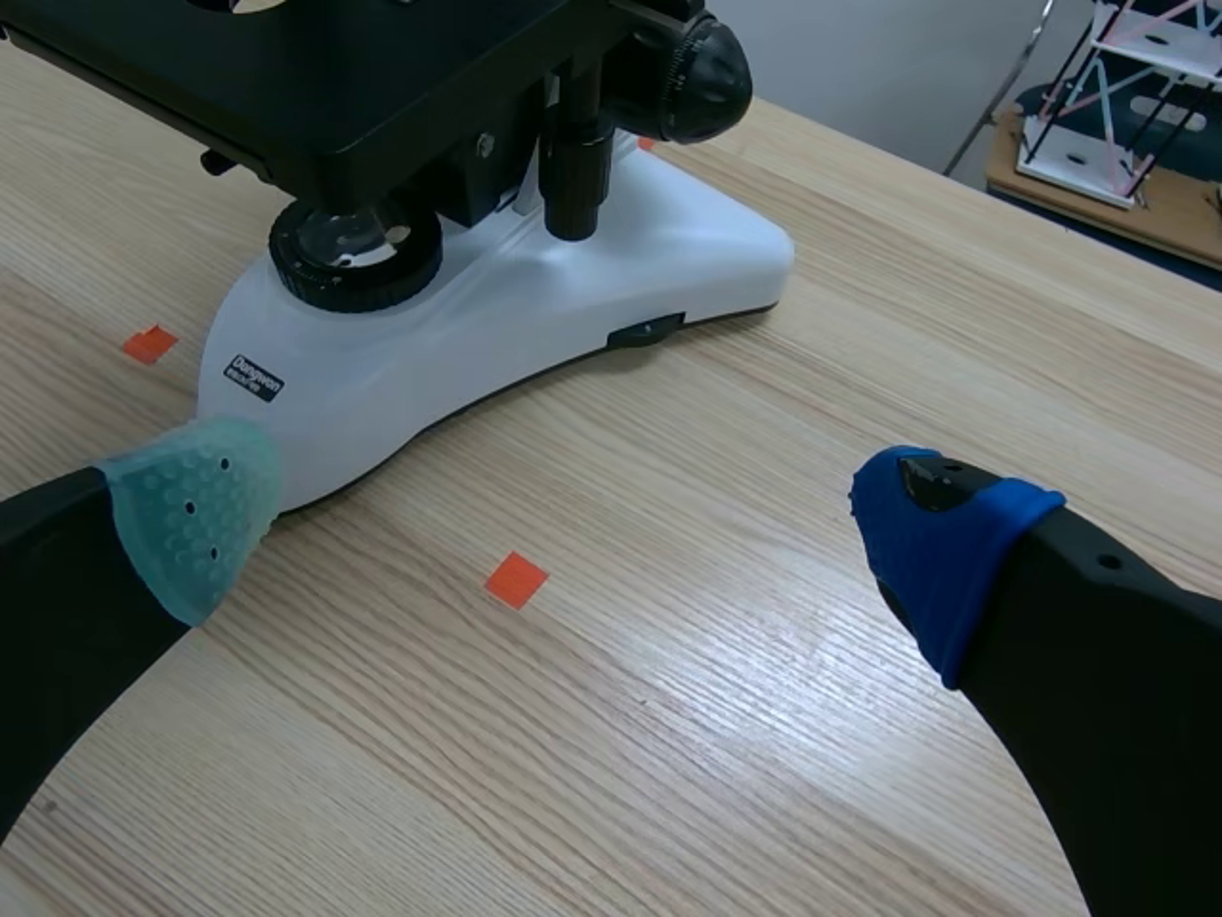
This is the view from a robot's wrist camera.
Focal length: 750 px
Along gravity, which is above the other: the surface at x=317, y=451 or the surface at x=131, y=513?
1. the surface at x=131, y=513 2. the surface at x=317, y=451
1
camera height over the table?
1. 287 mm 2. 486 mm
1
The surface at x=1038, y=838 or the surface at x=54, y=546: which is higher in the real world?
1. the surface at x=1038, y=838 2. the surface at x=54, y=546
2
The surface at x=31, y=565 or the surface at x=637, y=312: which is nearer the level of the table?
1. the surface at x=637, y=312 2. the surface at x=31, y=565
1
